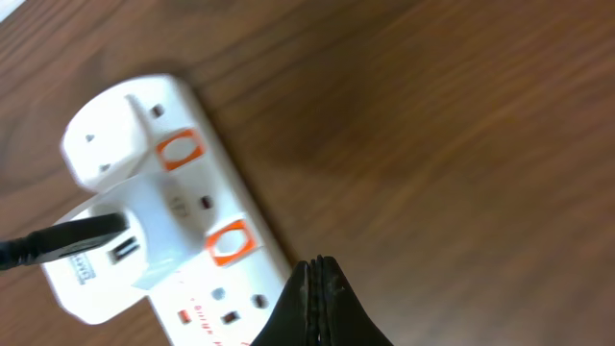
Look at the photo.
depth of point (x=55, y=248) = 10.0 cm
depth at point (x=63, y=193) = 20.1 cm
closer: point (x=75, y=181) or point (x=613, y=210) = point (x=613, y=210)
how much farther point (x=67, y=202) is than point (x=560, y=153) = 5.2 cm
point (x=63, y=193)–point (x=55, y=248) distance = 12.6 cm
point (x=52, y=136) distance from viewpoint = 20.4 cm
